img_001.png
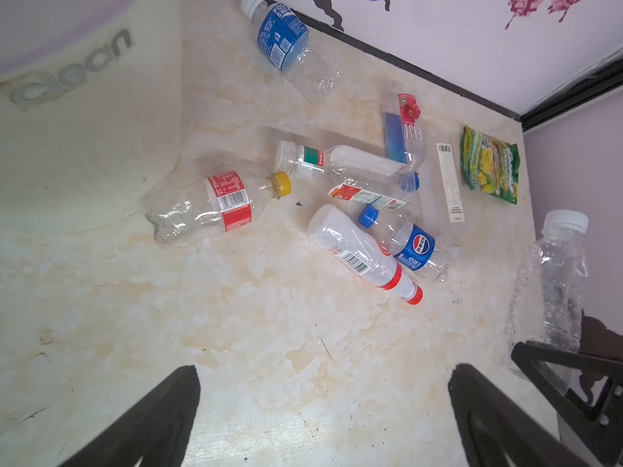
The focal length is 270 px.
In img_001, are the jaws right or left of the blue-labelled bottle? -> left
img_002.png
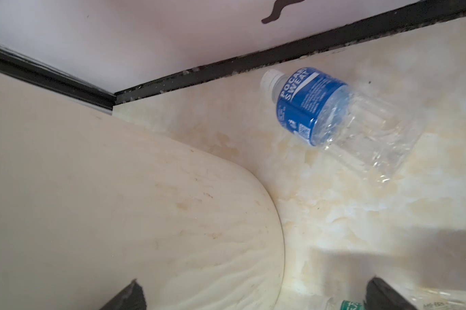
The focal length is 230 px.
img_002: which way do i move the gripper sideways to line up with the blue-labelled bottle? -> right
